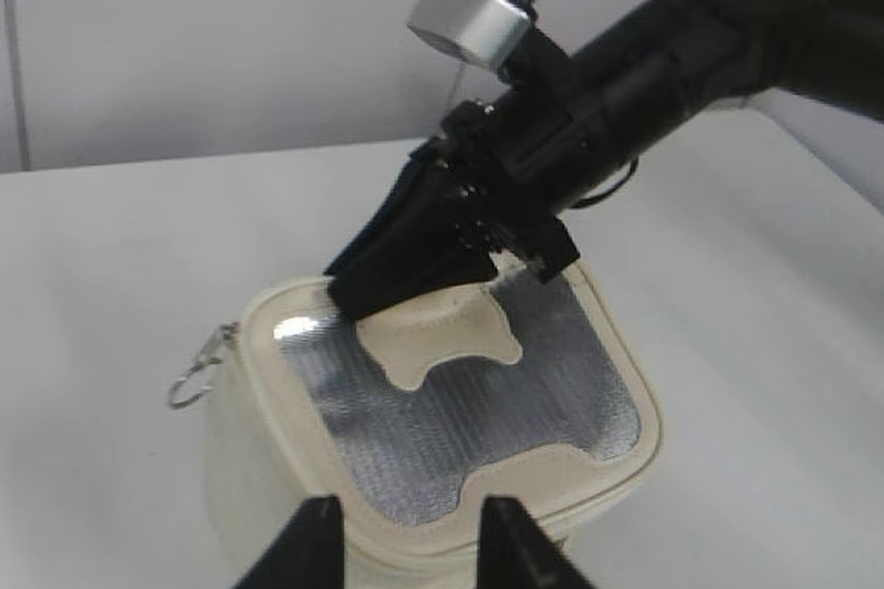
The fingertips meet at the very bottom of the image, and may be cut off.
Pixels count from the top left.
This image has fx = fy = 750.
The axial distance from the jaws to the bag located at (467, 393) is 16.2cm.
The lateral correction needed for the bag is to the right.
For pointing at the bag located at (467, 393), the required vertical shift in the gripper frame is down.
